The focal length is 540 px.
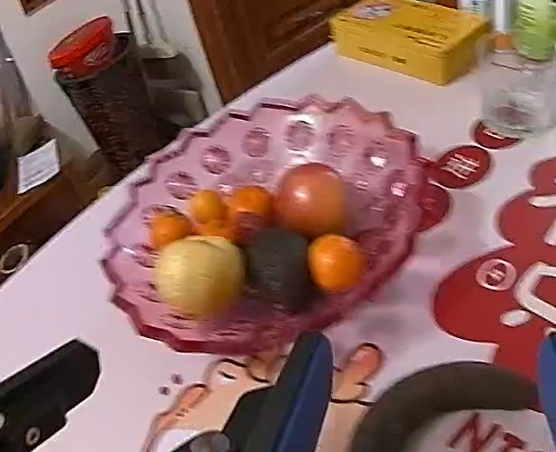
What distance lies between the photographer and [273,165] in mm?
511

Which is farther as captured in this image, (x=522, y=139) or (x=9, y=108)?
(x=9, y=108)

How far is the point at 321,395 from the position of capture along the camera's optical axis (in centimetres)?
11.2

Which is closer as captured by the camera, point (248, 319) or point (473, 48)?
point (248, 319)

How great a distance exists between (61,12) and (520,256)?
1529 millimetres

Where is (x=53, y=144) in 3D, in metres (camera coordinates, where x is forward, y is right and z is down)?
(1.483, -0.687, -0.226)

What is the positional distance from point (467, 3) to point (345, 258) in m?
0.444

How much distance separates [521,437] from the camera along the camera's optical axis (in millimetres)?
300

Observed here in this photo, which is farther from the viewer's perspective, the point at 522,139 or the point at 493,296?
the point at 522,139

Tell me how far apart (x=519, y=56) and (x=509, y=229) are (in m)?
0.238

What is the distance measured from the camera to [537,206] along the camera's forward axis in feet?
1.383

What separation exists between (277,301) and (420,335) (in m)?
0.108

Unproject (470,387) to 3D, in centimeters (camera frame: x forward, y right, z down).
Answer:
(31.2, 11.8, 10.5)

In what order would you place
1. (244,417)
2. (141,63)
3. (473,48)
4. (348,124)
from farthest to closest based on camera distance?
(141,63) → (473,48) → (348,124) → (244,417)

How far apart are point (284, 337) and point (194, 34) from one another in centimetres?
125.9

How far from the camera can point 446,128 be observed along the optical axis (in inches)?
20.62

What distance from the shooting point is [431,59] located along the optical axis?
22.14 inches

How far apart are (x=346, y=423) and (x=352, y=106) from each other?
274 mm

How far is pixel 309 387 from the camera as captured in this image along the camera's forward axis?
10.6cm

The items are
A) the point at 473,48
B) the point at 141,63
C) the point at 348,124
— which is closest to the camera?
the point at 348,124

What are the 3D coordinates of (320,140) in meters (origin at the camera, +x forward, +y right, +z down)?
(0.495, 0.039, -0.080)

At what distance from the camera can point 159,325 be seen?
370 millimetres

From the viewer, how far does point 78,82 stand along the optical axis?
4.376 feet
